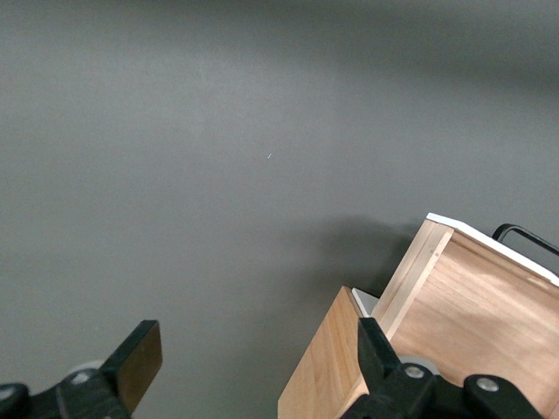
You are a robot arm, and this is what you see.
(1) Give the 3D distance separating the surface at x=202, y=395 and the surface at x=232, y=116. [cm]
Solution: Estimated: 51.0 cm.
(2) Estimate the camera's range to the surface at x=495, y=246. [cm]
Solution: 38.4 cm, roughly.
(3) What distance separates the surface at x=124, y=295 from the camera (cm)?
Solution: Depth: 59.3 cm.
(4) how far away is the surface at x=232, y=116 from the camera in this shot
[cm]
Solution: The camera is 53.6 cm from the surface at x=232, y=116.
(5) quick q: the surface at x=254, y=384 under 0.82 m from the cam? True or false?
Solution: True.
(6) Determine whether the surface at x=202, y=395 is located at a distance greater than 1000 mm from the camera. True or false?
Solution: False.
